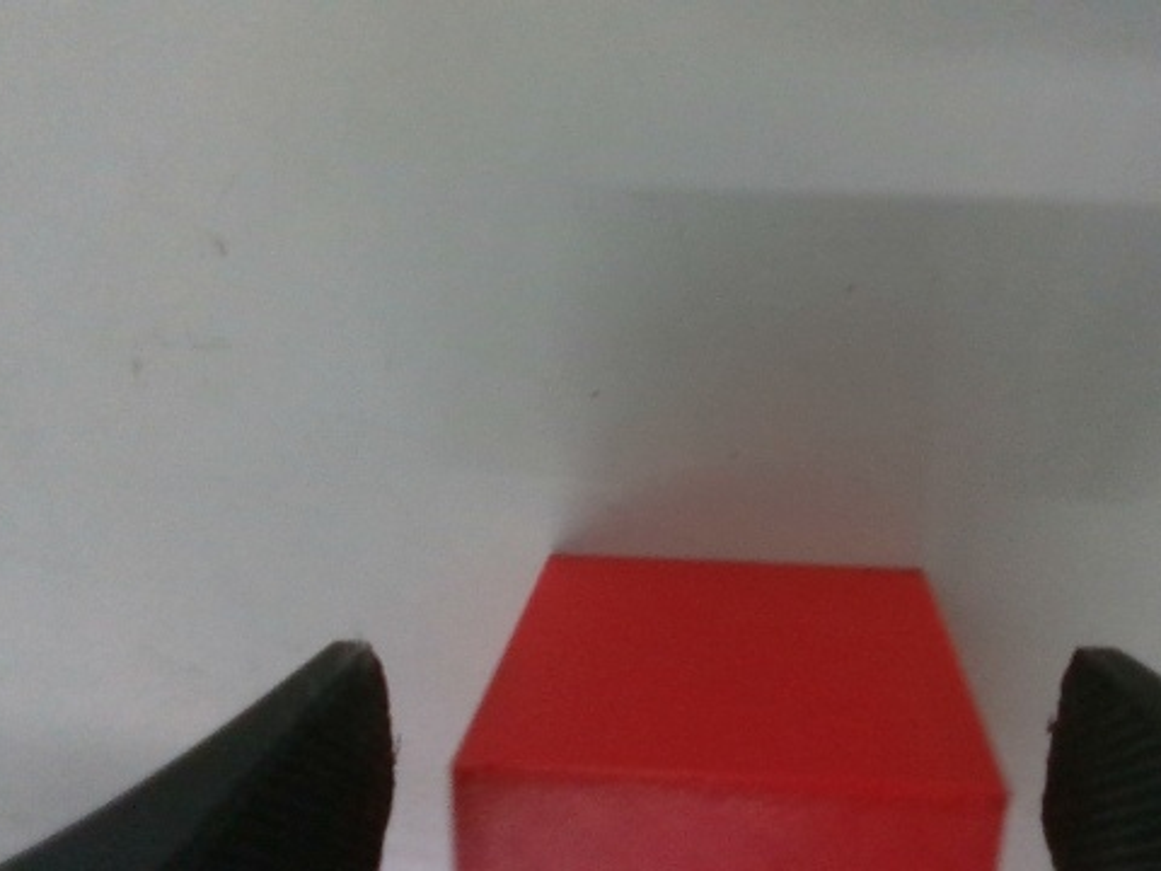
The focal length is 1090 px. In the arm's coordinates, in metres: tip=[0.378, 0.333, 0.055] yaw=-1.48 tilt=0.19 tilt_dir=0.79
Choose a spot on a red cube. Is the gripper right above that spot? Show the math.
Red cube: at (729, 712)
Where the gripper would land: (719, 724)
Error right in the picture: about 0.001 m
Error up in the picture: about 0.001 m
Picture right, in the arm's axes = (cos(yaw), sin(yaw)) = (cos(-1.48), sin(-1.48)) = (0.091, -0.996)
Picture up, in the arm's axes = (-sin(yaw), cos(yaw)) = (0.996, 0.091)
Move = error right * picture right + error up * picture up = 0.001 * (0.091, -0.996) + 0.001 * (0.996, 0.091) = (0.001, -0.001) m
Target = tip + move = (0.378, 0.333) + (0.001, -0.001) = (0.379, 0.332) m
Length of the move = sqrt(0.001^2 + (-0.001)^2) = 0.001 m
Lined up (within 0.02 m)? 0.001 < 0.02, so yes
